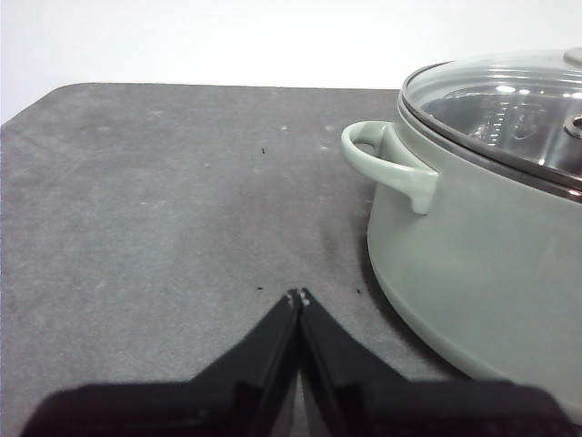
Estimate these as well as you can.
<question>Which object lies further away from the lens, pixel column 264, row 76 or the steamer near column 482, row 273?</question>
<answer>I'd go with pixel column 264, row 76.</answer>
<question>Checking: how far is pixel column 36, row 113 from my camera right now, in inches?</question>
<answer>23.4 in or so.</answer>
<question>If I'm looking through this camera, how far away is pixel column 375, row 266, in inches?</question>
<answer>That's 11.3 in.</answer>
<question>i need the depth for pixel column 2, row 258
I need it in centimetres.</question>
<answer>Depth: 32.5 cm.</answer>
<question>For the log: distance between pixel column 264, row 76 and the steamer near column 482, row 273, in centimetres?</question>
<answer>62.8 cm or so.</answer>
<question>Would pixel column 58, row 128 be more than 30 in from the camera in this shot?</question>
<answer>no</answer>
